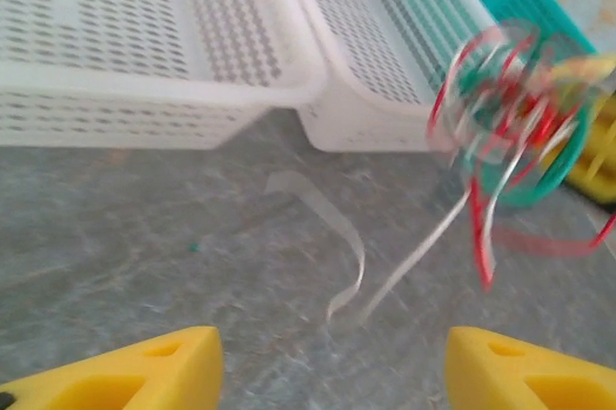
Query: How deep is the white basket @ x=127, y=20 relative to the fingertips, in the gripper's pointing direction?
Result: That'd be 32.0 centimetres.
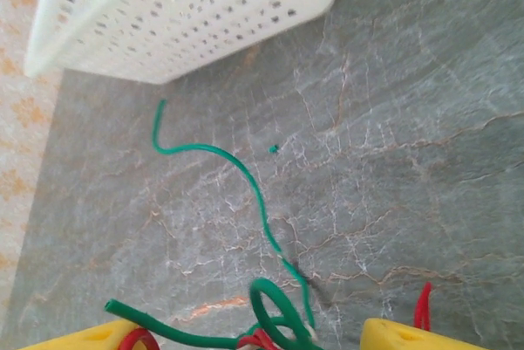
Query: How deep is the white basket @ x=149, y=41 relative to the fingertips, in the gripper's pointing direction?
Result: That'd be 17.0 centimetres.
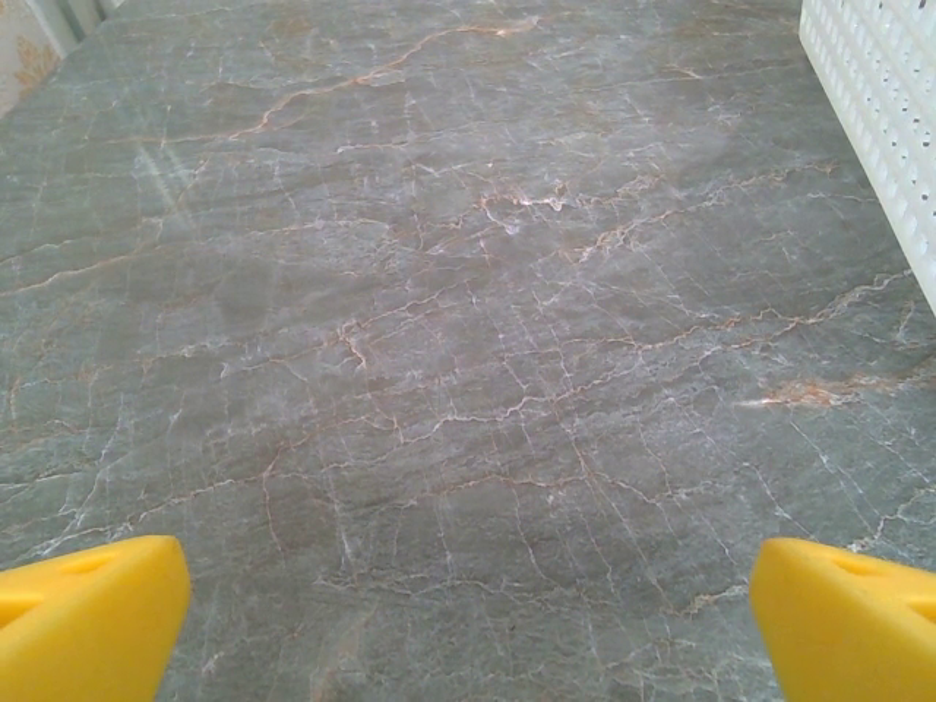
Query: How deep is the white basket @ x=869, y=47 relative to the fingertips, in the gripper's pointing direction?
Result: That'd be 19.0 centimetres.
